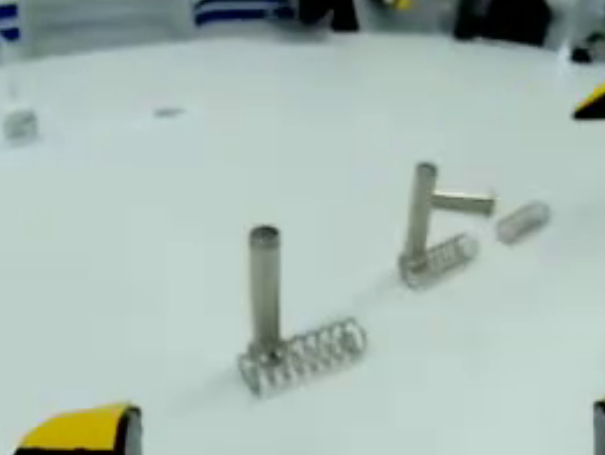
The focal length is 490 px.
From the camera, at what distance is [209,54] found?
891 millimetres

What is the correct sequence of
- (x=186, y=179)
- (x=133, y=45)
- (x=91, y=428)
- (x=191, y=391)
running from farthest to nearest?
(x=133, y=45)
(x=186, y=179)
(x=191, y=391)
(x=91, y=428)

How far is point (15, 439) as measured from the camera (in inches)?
5.84

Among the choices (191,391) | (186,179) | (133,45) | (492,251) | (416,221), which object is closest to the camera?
(191,391)

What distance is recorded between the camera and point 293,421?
171mm

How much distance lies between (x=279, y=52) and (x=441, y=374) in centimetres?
86.4

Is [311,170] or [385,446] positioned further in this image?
[311,170]

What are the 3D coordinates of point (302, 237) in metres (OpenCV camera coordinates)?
(0.000, 0.006, 0.290)

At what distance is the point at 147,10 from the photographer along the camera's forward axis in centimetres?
105.0

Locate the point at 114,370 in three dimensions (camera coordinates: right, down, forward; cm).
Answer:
(-7.8, 6.0, 18.7)

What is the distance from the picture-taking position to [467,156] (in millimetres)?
429

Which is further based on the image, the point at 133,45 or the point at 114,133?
the point at 133,45

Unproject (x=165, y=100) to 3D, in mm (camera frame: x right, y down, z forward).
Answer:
(-167, -148, 562)

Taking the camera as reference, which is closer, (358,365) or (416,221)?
(358,365)

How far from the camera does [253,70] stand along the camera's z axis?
2.480ft

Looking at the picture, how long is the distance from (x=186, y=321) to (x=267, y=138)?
26.4 cm

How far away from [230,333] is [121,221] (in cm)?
12.6

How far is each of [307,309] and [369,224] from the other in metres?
0.097

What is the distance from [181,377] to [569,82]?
3.252ft

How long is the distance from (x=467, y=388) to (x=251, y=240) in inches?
4.10

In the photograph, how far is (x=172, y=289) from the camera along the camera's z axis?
0.786 feet

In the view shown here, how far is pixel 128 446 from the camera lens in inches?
3.70

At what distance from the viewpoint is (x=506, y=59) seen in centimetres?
113.7
